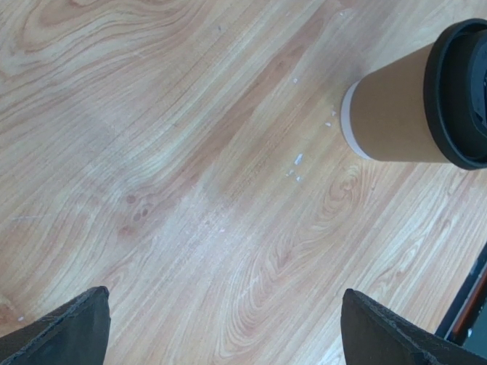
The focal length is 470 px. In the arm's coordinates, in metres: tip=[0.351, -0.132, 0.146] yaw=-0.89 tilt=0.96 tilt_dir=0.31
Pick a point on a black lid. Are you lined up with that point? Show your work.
Black lid: pixel (480, 90)
Going straight down, the gripper lands at: (112, 275)
Gap right in the picture ≈ 0.179 m
Gap up in the picture ≈ 0.108 m
Picture right, in the arm's axes = (cos(yaw), sin(yaw)) = (cos(-0.89), sin(-0.89)) = (0.629, -0.777)
Picture up, in the arm's axes = (-sin(yaw), cos(yaw)) = (0.777, 0.629)
Move = gap right × picture right + gap up × picture up = 0.179 × (0.629, -0.777) + 0.108 × (0.777, 0.629) = (0.197, -0.071) m
Goal = tip + move = (0.351, -0.132) + (0.197, -0.071) = (0.548, -0.203) m
Distance to move = √(0.197² + (-0.071)²) = 0.209 m
Lined up (within 0.02 m)? 0.209 ≥ 0.02, so no
